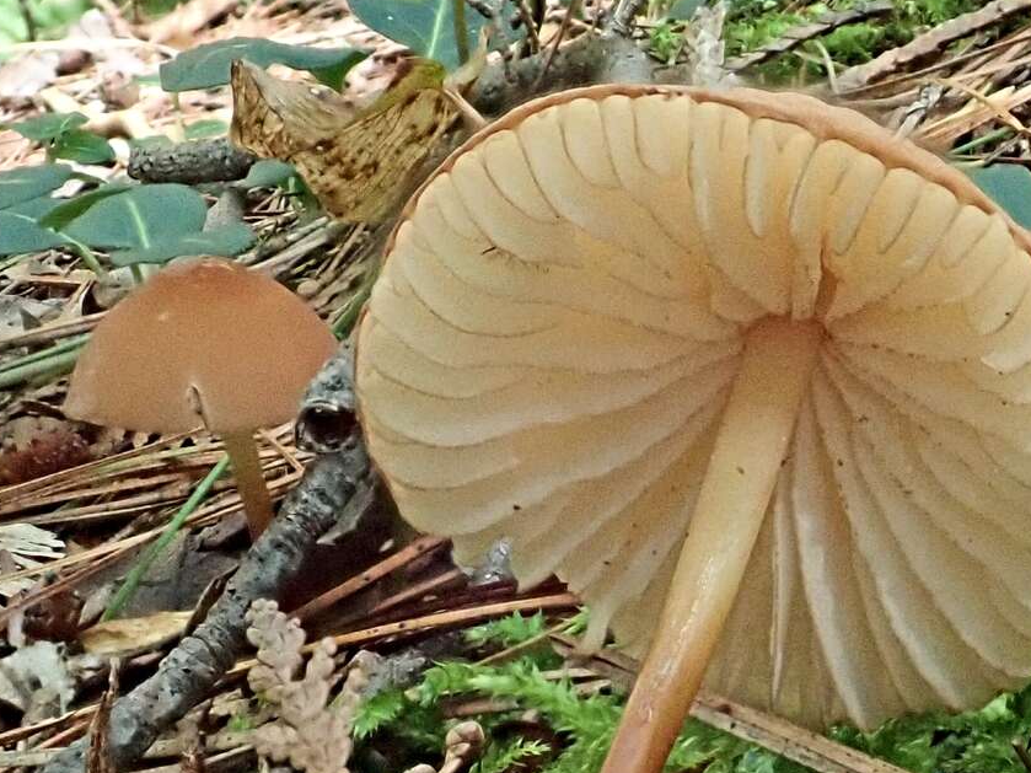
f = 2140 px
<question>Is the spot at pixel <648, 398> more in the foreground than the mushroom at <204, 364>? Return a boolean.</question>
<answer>True</answer>
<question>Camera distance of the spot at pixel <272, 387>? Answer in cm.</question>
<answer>16.2</answer>
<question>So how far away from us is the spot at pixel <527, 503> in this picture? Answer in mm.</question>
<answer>135</answer>
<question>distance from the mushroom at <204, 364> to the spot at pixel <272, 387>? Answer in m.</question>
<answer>0.005</answer>
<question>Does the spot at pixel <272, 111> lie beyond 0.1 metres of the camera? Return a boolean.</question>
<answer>True</answer>
